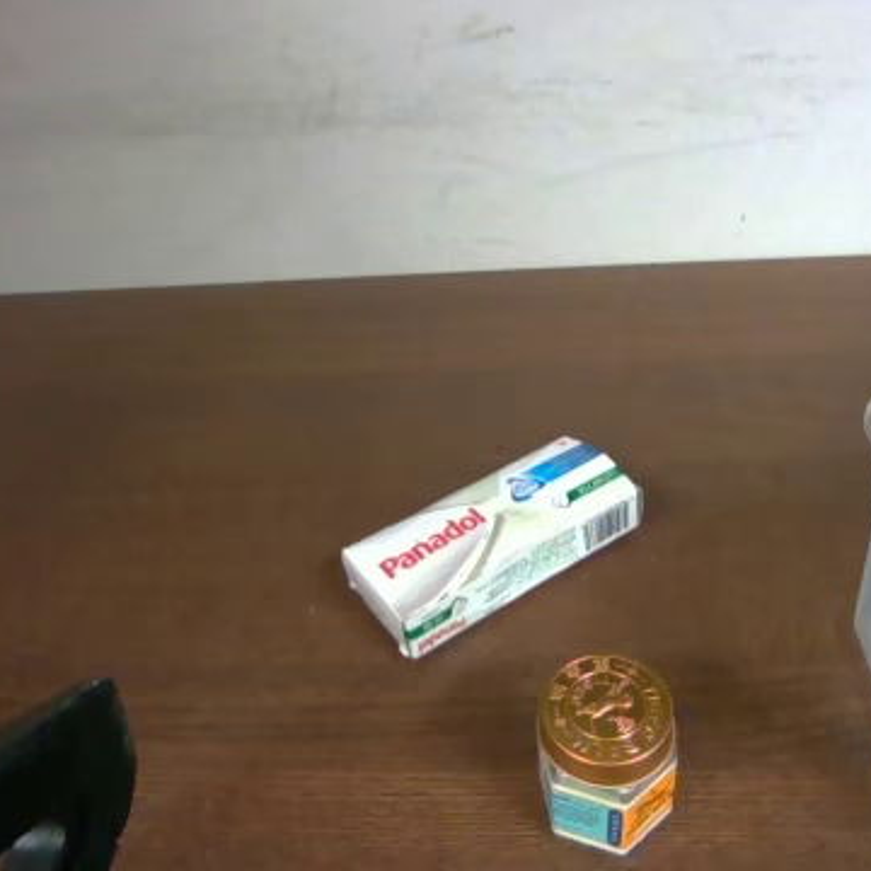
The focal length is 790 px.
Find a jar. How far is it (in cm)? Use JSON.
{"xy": [603, 712], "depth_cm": 22.4}
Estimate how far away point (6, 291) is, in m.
0.643
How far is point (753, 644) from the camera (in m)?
0.305
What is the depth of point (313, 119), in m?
0.563
